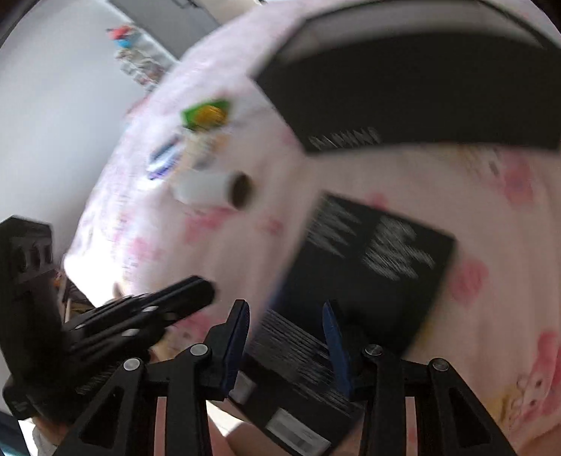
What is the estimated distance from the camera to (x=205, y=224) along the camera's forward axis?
26.9 centimetres

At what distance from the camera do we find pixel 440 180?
155mm

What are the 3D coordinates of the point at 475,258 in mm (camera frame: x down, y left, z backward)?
(18, -133, -116)

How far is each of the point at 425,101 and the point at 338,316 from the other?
18.1 cm

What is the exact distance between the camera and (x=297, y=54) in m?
0.150

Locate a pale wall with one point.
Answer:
(51,113)

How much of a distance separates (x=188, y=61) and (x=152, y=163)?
95.1 cm

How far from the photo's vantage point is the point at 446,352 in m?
0.103

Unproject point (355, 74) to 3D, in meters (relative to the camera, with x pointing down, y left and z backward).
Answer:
(-0.125, -0.059, -0.150)

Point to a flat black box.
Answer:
(367, 267)

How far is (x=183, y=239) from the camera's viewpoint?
0.909ft

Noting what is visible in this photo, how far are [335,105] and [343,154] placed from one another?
2.09 inches

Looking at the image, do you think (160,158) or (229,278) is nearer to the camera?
(229,278)

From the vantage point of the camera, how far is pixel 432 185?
157 mm

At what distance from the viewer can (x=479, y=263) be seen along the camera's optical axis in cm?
11.3

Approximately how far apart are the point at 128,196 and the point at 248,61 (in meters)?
0.444

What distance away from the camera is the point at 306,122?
21.6cm

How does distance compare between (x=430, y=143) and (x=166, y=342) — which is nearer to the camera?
(x=430, y=143)

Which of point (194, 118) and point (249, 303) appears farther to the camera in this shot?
point (194, 118)
